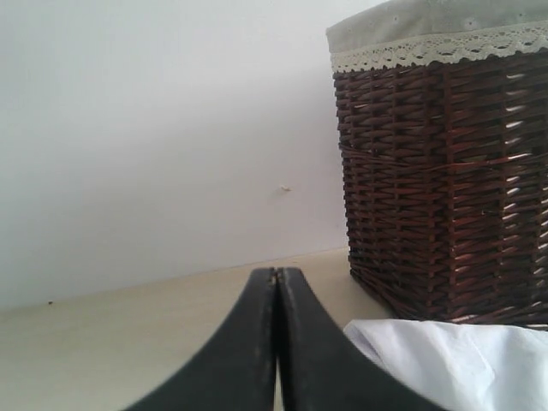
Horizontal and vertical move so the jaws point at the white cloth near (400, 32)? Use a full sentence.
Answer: To line the gripper up with the white cloth near (400, 32), it should move 4.9 inches to the right and 2.7 inches up.
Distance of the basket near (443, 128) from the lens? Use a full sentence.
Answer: The basket near (443, 128) appears at a camera distance of 15.6 inches.
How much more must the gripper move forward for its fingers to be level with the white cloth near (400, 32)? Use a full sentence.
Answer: To be level with the white cloth near (400, 32), the gripper must still advance 13.7 inches.
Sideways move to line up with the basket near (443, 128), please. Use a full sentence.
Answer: Lining my fingers up with the basket near (443, 128) takes a sideways move of 6.2 inches to the right.
